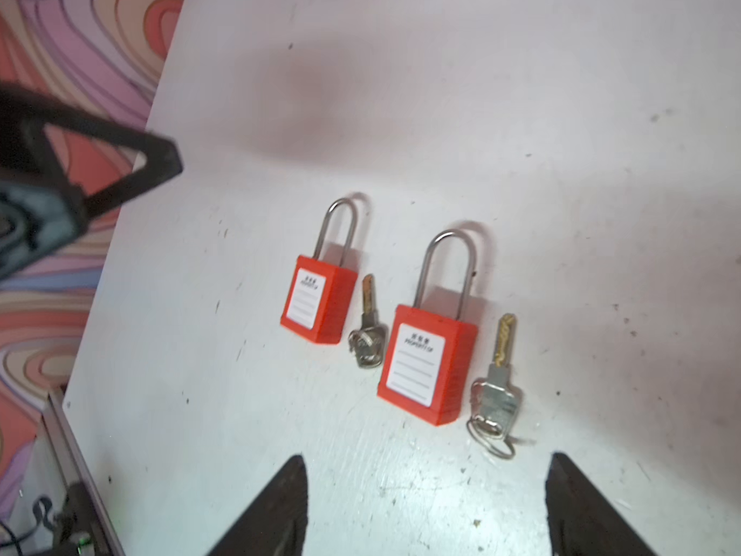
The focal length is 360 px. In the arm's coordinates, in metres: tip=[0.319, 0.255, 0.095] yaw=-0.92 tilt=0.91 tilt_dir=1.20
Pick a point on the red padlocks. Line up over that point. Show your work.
Red padlocks: at (420, 372)
Spot straight below the gripper: (521, 434)
Gap right in the picture ≈ -0.040 m
Gap up in the picture ≈ 0.025 m
Picture right, in the arm's axes = (cos(yaw), sin(yaw)) = (cos(-0.92), sin(-0.92)) = (0.606, -0.796)
Picture up, in the arm's axes = (-sin(yaw), cos(yaw)) = (0.796, 0.606)
Move = gap right × picture right + gap up × picture up = -0.040 × (0.606, -0.796) + 0.025 × (0.796, 0.606) = (-0.004, 0.047) m
New position = tip + move = (0.319, 0.255) + (-0.004, 0.047) = (0.315, 0.302) m
Distance to move = √((-0.004)² + 0.047²) = 0.047 m
Lined up before moving (within 0.02 m)? 0.047 ≥ 0.02, so no
